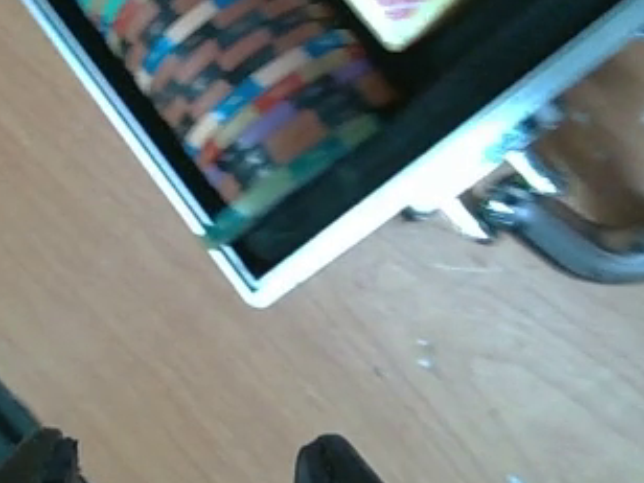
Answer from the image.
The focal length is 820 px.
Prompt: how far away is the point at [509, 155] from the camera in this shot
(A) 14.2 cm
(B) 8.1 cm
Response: (A)

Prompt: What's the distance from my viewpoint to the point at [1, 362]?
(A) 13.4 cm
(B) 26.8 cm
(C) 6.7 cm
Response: (B)

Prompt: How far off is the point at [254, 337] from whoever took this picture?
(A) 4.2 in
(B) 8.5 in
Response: (B)

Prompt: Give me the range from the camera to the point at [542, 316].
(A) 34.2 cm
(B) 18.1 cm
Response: (B)

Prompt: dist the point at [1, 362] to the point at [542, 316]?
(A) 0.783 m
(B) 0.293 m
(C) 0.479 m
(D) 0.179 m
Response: (D)

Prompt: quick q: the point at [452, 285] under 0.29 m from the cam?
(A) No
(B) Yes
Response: (B)

